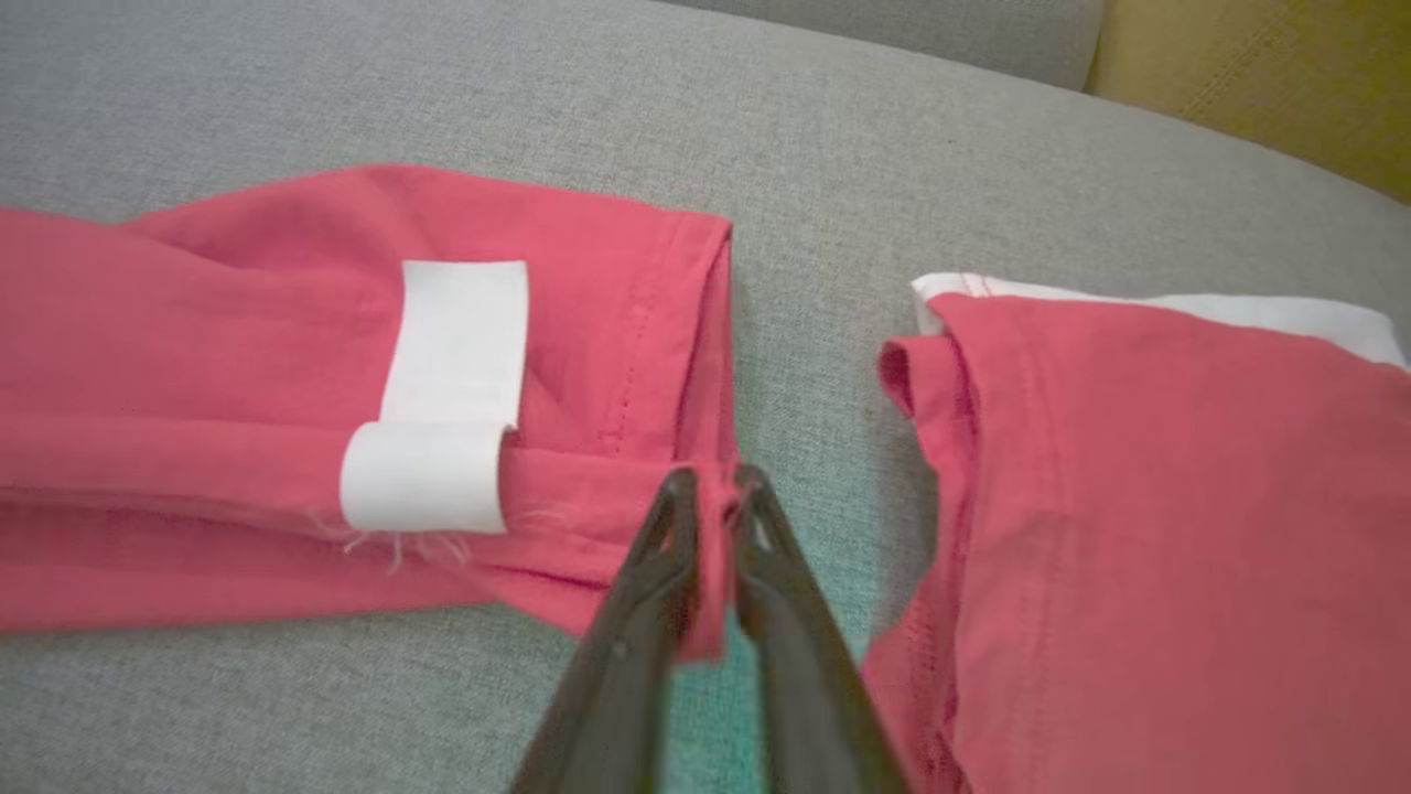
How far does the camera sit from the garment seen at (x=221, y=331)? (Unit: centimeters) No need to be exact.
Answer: 11 cm
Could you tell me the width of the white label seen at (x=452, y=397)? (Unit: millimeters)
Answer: 28 mm
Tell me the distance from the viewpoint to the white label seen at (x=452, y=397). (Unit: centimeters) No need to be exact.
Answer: 11 cm
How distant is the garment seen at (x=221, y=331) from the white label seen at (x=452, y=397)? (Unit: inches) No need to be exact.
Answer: 2 in
